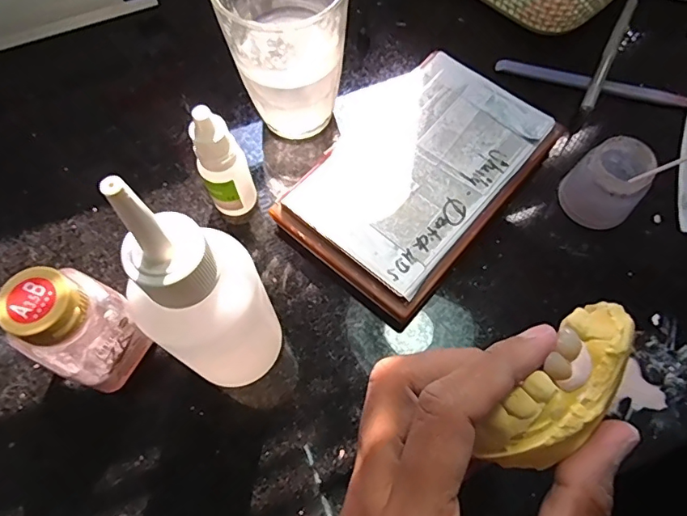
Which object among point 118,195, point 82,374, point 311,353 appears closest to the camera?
point 118,195

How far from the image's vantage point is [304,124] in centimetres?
30.1

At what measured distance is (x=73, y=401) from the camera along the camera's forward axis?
0.808ft

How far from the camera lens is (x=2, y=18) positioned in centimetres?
33.4

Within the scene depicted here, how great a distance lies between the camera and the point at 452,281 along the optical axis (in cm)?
27.4

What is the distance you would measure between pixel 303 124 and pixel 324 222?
7.3cm

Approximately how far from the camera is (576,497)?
0.507 feet

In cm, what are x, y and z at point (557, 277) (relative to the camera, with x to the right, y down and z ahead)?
(11.8, 1.1, 27.3)

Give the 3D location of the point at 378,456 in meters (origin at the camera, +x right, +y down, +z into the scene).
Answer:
(0.011, 0.064, 0.159)

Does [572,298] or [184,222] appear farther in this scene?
[572,298]

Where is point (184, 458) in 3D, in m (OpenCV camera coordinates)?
(-0.076, 0.096, 0.237)

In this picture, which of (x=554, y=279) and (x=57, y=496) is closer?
(x=57, y=496)

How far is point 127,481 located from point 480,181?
0.767 feet

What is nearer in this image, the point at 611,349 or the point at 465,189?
the point at 611,349

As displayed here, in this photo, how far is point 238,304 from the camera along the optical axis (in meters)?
0.177

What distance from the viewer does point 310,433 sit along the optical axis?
0.790 ft

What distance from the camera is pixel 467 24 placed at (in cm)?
35.7

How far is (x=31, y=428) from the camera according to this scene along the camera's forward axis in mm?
242

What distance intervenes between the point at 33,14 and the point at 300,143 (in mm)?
209

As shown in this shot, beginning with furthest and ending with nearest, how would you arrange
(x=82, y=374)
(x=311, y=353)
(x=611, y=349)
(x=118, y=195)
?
(x=311, y=353) → (x=82, y=374) → (x=611, y=349) → (x=118, y=195)

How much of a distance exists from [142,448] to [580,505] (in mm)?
191

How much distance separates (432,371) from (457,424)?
0.081 feet

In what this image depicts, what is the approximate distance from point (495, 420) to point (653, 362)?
0.472 feet
